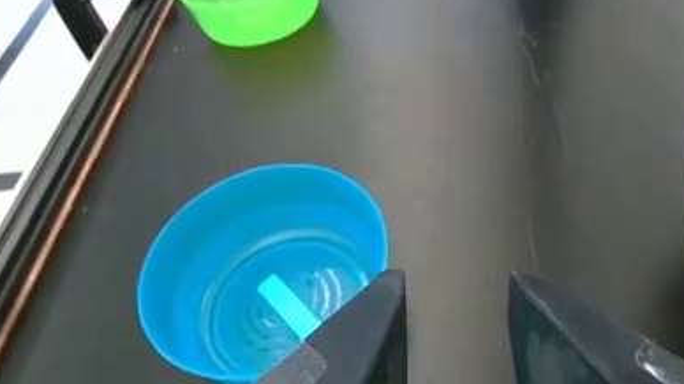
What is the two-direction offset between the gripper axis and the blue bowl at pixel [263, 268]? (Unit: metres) Left: 0.086 metres, down: 0.083 metres
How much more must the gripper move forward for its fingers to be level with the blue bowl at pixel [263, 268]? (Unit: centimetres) About 17.7 centimetres
